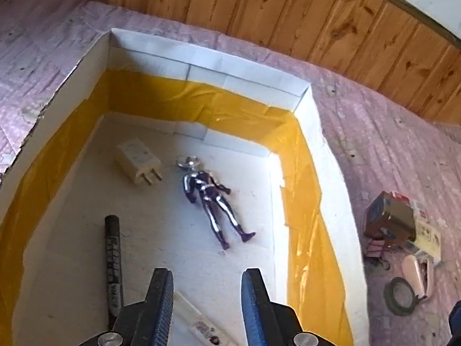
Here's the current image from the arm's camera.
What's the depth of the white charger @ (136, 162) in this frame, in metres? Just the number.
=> 0.328
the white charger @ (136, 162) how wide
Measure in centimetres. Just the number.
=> 3.7
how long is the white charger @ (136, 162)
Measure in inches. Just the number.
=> 2.1
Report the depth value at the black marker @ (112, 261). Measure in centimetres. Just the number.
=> 26.5
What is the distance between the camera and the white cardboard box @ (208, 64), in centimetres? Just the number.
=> 32.1
